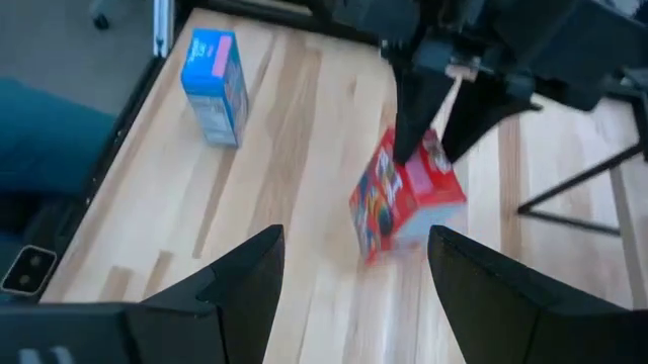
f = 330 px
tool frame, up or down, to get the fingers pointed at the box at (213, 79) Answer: For pointing at the box at (213, 79), the required vertical shift in the end effector's frame is up.
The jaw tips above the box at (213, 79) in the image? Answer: No.
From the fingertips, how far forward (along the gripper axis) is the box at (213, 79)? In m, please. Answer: The axial distance from the jaws to the box at (213, 79) is 0.244 metres.
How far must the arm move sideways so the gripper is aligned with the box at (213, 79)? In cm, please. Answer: The horizontal offset in the image from the tool tip to the box at (213, 79) is 12.7 centimetres left.
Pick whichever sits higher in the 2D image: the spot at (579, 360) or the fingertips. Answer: In the 2D image, the fingertips appear higher than the spot at (579, 360).
